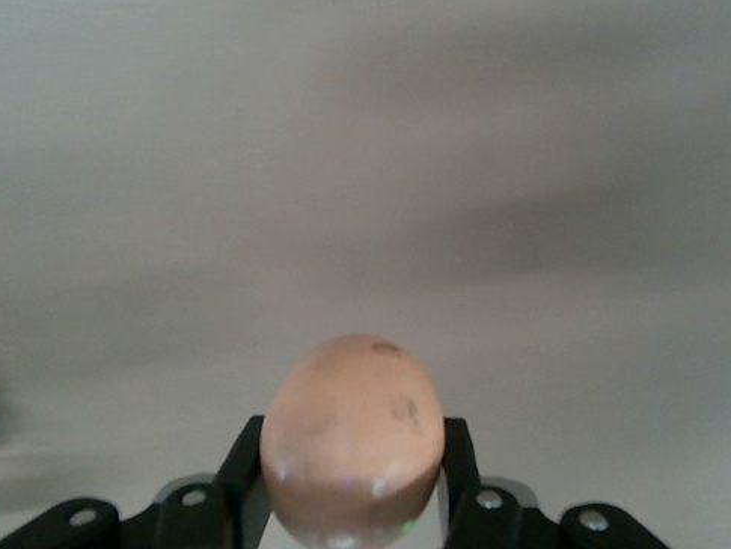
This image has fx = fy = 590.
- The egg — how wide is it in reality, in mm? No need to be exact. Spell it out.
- Forty-two millimetres
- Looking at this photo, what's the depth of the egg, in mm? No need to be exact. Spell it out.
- One hundred twenty-six millimetres
